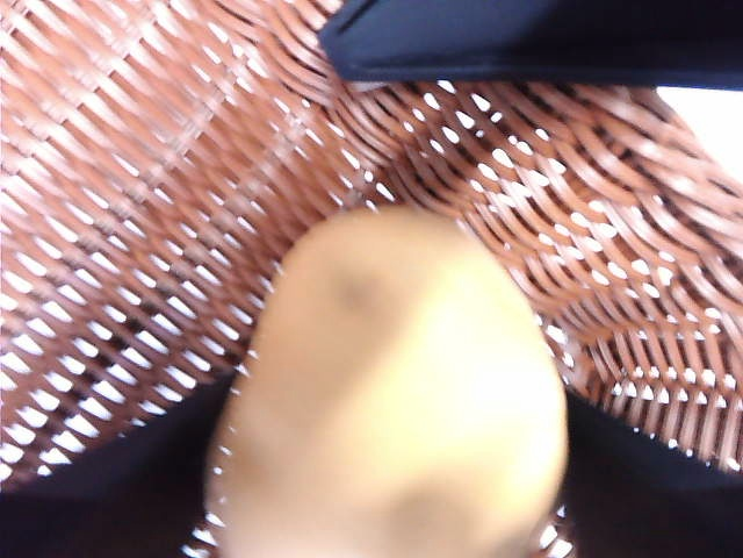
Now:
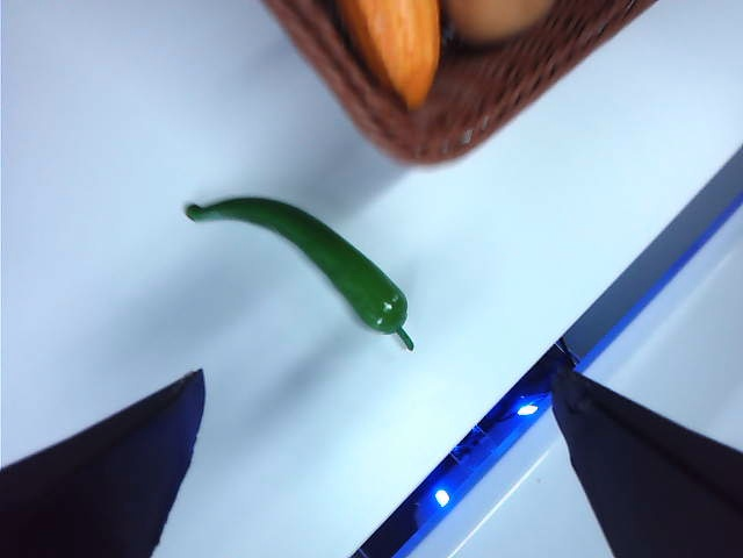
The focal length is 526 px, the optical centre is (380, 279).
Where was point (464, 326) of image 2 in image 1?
out of view
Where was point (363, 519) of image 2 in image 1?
out of view
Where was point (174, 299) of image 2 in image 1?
out of view
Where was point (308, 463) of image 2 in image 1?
out of view
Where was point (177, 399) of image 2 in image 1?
on the gripper
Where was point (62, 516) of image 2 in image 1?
on the gripper
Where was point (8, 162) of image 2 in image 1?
out of view
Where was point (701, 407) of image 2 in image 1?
out of view
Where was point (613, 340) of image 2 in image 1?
out of view
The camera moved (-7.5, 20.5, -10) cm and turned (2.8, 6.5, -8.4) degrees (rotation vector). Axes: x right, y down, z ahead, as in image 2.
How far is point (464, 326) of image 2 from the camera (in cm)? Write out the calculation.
In image 1: out of view, so can't triangulate
Depth by eye: about 34.3 cm
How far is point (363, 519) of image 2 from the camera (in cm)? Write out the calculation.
In image 1: out of view, so can't triangulate
Depth by eye: about 31.7 cm
